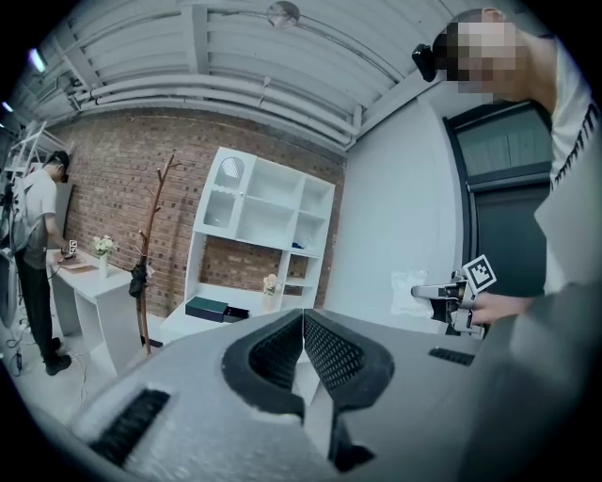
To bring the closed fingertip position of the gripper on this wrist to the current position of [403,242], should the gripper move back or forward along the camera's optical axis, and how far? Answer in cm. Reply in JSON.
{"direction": "forward", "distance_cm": 76.6}

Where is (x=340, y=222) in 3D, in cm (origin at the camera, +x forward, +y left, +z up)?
(158.1, -46.0, 21.2)

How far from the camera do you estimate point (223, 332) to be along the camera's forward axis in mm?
70

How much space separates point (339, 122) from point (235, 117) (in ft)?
3.587

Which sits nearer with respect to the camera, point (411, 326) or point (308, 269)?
point (411, 326)

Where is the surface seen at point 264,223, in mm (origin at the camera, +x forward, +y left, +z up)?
(1232, 316, 156)

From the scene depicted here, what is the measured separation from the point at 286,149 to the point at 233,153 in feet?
2.255

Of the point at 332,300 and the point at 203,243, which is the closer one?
the point at 203,243

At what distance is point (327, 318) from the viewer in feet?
0.305

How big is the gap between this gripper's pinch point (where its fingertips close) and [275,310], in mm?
1111

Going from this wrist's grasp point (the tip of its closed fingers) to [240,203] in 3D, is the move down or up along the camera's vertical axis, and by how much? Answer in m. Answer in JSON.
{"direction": "up", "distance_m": 0.313}

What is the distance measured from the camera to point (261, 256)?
1296 mm

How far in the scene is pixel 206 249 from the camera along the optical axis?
1122 millimetres

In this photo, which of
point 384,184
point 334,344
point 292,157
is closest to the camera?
point 334,344

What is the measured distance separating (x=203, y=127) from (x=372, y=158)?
1.784m

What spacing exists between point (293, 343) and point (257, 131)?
1.775 m

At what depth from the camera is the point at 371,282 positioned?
106.3 cm

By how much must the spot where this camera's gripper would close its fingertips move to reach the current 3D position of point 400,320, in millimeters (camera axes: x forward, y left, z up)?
(652, -655, -475)

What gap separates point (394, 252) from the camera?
36.64 inches

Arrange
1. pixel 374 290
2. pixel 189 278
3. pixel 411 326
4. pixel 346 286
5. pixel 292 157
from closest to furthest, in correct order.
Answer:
pixel 411 326, pixel 189 278, pixel 374 290, pixel 346 286, pixel 292 157

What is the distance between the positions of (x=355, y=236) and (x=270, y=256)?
0.840 metres

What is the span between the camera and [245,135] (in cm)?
122.1

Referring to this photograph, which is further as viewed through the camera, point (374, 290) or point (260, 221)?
point (260, 221)

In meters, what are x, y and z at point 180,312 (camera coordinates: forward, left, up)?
(0.662, 0.735, -0.434)

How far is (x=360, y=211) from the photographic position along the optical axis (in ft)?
4.377

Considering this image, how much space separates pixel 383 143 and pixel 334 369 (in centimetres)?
171.6

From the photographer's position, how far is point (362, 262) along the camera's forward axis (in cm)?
119.5
